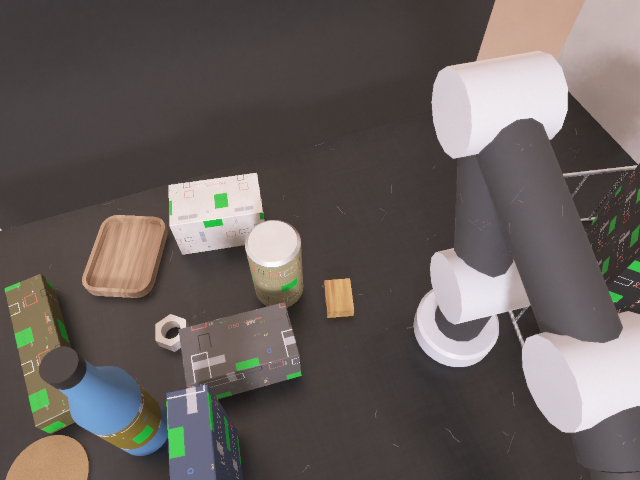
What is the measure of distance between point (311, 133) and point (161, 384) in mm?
724

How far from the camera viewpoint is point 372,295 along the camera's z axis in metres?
0.682

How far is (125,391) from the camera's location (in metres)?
0.462

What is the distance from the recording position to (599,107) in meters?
0.850

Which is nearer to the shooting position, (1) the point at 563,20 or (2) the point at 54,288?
(2) the point at 54,288

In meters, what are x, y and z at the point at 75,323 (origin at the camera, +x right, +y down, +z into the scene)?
(-0.324, 0.111, 0.659)

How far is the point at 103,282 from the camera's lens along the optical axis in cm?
68.8

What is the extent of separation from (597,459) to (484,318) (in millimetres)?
193

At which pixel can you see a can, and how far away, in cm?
(275,262), 56.9 cm

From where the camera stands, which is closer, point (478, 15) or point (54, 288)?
point (54, 288)

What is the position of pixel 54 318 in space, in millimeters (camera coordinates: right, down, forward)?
(-334, 99, 625)

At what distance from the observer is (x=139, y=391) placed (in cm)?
49.1

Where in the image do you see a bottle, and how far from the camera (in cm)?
(107, 402), 44.3 cm

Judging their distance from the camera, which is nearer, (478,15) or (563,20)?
(478,15)

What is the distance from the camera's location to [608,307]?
1.273 feet

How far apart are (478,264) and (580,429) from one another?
6.73 inches

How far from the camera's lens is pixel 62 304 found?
26.52 inches

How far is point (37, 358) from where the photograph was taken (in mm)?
592

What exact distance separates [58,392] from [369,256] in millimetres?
426
